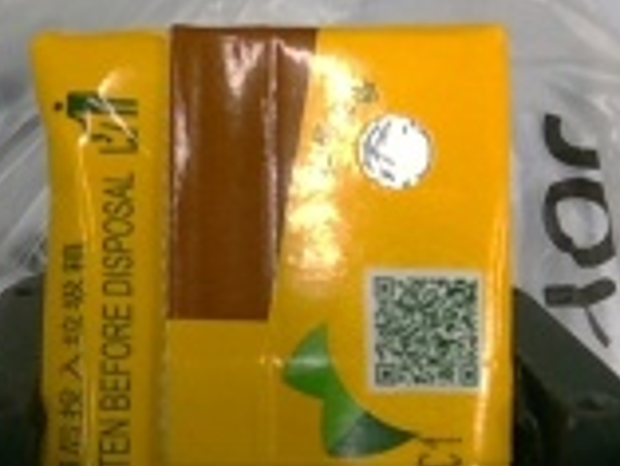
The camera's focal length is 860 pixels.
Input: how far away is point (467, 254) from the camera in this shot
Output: ~3.0in
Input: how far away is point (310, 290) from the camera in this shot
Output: ~2.9in
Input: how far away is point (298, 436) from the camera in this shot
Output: ~2.9in
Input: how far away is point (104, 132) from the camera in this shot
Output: ~3.0in
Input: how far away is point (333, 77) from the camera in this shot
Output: ~3.0in
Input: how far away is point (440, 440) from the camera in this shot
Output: ~2.9in
